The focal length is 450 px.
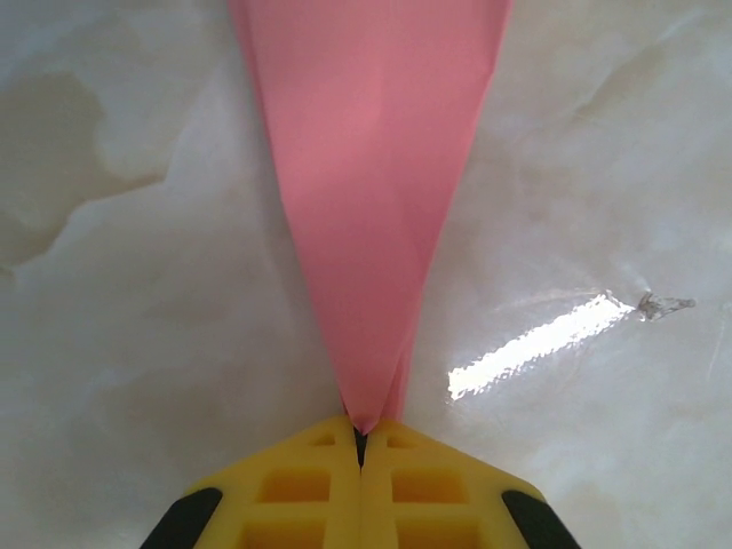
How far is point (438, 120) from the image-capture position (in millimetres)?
82

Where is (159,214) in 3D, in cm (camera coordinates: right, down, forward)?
(-3.8, -1.2, 8.5)

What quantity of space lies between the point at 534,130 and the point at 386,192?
33 mm

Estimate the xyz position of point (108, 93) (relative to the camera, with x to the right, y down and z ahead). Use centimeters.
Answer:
(-4.5, -3.4, 8.1)

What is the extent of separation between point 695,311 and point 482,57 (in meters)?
0.071

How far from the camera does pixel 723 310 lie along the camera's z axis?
0.097 m

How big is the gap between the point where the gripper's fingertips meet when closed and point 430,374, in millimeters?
20

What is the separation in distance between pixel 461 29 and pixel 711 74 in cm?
5.2

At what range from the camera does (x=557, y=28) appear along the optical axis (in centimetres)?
8.5

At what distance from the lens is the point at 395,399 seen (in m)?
0.093

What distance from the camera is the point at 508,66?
85 millimetres

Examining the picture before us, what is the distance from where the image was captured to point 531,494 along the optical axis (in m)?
0.063

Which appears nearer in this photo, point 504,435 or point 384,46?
point 384,46

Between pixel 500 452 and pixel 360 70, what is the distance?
0.273 feet

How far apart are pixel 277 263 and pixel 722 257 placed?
3.70 inches

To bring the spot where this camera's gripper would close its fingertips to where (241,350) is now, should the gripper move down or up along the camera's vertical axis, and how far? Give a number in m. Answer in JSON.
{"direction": "up", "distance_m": 0.020}

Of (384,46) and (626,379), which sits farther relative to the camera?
(626,379)

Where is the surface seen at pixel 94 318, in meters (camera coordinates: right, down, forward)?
(-0.052, 0.008, 0.087)

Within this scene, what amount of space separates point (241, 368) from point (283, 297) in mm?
17

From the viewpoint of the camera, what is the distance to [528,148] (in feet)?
0.289

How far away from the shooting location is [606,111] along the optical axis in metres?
0.088

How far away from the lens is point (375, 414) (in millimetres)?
90

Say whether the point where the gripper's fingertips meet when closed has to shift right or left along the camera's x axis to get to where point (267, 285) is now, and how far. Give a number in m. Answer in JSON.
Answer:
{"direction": "left", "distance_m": 0.019}

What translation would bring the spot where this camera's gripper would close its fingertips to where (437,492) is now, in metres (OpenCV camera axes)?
(0.012, 0.000, -0.022)
